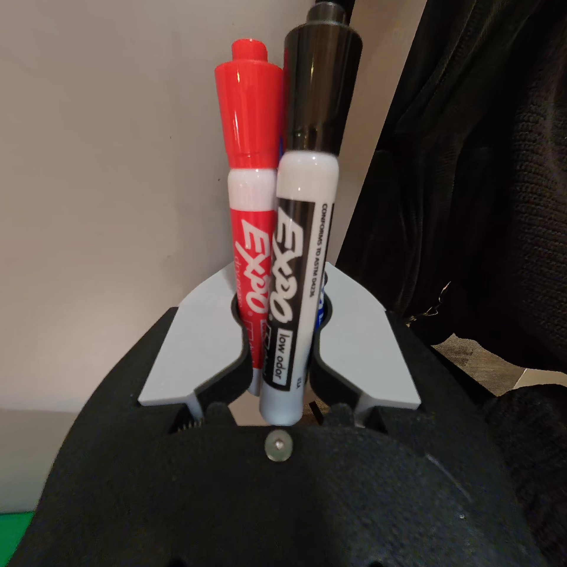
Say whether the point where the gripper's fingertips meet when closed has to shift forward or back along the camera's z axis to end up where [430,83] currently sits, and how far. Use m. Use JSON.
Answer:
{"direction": "forward", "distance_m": 0.081}

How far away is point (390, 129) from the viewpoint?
0.264 m

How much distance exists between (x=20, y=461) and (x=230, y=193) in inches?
8.83

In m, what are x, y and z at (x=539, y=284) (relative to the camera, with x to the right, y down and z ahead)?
(0.201, 0.001, 0.187)

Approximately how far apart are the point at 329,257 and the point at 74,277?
149 millimetres

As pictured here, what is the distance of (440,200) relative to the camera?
9.40 inches

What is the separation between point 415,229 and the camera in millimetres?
250

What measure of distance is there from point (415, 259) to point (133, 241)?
0.856ft

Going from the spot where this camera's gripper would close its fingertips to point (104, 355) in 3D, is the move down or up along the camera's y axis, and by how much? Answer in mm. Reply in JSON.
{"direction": "down", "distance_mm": 53}

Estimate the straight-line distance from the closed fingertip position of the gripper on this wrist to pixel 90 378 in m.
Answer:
0.137

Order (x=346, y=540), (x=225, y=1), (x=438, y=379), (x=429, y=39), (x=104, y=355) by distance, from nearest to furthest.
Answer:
(x=346, y=540), (x=438, y=379), (x=225, y=1), (x=104, y=355), (x=429, y=39)

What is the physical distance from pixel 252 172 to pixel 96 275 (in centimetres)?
11.4

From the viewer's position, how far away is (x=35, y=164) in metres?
0.106

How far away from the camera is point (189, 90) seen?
0.113 metres

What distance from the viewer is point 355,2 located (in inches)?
4.67

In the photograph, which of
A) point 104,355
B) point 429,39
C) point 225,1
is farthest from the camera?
point 429,39

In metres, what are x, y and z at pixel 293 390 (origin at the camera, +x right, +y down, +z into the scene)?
(0.004, 0.039, 0.087)

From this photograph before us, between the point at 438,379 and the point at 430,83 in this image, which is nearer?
the point at 438,379

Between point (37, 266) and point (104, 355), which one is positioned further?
point (104, 355)

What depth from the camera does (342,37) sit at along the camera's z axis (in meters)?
0.051

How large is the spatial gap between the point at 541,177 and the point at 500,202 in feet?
0.108

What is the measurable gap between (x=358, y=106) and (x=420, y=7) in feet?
0.182

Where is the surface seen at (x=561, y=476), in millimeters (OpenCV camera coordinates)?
(189, 132, 162)

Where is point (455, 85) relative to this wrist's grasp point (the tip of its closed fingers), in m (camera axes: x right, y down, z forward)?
(0.159, -0.173, 0.073)

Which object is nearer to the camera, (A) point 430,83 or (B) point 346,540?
(B) point 346,540

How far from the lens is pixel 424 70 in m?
0.227

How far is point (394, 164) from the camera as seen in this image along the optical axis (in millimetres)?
261
